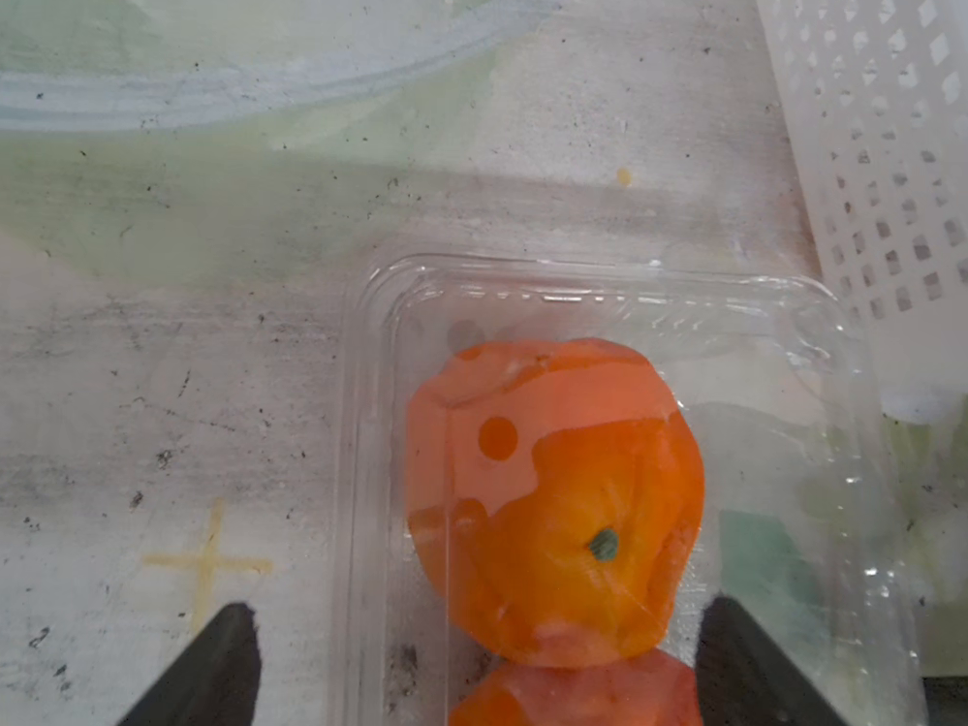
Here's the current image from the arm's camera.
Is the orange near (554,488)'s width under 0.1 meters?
Yes.

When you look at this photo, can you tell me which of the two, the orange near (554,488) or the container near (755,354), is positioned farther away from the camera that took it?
the container

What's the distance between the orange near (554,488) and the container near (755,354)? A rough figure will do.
Just about 12 centimeters.

